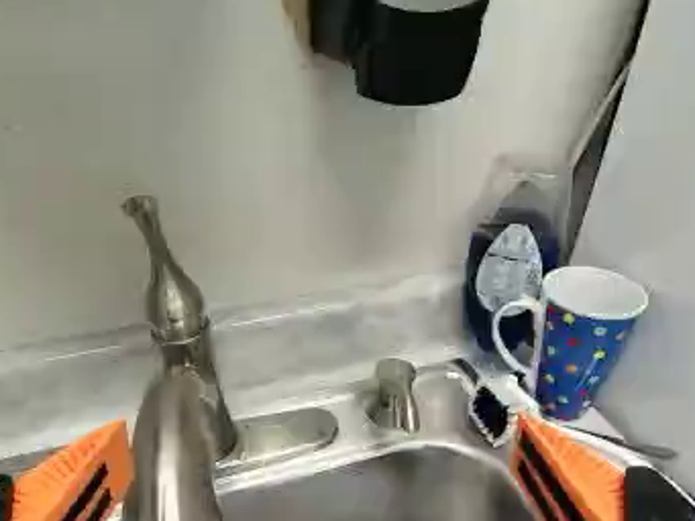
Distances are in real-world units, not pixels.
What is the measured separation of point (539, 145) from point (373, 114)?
194 millimetres

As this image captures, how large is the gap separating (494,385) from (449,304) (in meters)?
0.126

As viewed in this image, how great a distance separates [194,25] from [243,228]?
17.5cm

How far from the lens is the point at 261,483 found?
0.437m

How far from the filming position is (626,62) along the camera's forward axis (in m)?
0.521

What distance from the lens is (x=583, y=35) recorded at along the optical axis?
0.499 meters

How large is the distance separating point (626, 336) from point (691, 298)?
5.9cm

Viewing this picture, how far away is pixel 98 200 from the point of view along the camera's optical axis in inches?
16.50

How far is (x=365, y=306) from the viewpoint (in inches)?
21.49

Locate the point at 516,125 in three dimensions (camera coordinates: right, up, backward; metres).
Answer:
(0.170, 0.135, -0.524)

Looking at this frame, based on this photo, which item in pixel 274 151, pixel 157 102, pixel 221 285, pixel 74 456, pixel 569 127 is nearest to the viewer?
pixel 74 456

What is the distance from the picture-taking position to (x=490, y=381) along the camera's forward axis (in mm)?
485

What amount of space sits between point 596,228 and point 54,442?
59.7 cm

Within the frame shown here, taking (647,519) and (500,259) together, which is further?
(500,259)

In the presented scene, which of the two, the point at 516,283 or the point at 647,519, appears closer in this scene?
the point at 647,519

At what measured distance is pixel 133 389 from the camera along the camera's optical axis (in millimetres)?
486

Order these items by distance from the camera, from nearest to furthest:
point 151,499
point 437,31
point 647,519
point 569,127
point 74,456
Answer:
point 647,519 → point 74,456 → point 151,499 → point 437,31 → point 569,127

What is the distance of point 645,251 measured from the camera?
0.465 metres

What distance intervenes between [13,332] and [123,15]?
0.996 feet

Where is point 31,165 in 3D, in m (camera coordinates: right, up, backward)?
(-0.256, 0.076, -0.389)

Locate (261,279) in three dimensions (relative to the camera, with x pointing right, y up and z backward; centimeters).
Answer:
(-9.1, -2.1, -51.2)

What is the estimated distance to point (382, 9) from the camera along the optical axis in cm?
34.0

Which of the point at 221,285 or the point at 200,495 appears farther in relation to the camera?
the point at 221,285
